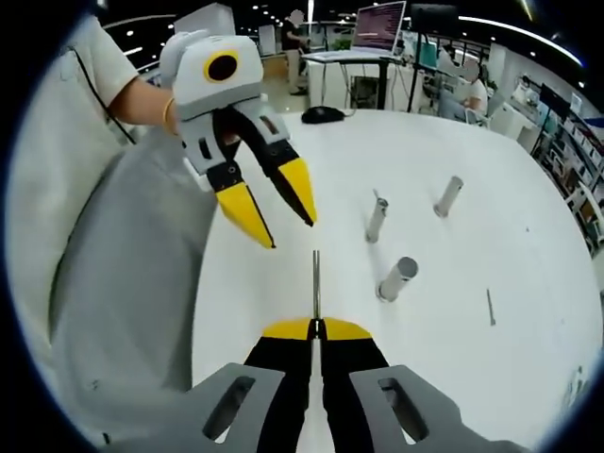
<question>Say how far point (249, 260) is from point (369, 90). Report lengths in mm. Number only.</question>
<answer>2434</answer>
<question>I'm trying to figure out if point (327, 232) or point (356, 397) is closer to the camera. Which?</question>
<answer>point (356, 397)</answer>
<question>Where along the depth axis is point (329, 82), counting from the camera? Report lengths in mm. Number only.</question>
<answer>1533</answer>
